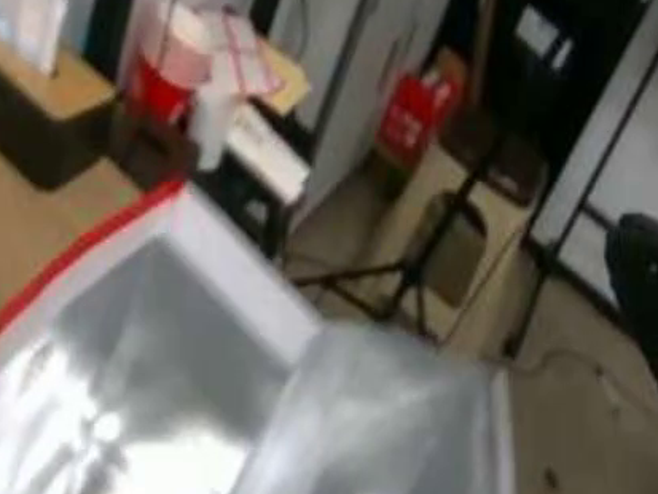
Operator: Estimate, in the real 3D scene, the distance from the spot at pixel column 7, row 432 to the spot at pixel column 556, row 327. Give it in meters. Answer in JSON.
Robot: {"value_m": 2.555}
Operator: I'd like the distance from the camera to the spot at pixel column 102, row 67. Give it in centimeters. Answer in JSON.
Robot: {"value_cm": 105.4}
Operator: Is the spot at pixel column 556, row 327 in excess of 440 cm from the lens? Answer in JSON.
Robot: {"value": false}
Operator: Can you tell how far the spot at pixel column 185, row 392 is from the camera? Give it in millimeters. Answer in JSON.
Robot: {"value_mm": 427}
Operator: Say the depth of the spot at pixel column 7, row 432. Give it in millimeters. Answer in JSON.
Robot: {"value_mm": 349}
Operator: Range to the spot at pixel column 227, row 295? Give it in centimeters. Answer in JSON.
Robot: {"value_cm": 42.6}
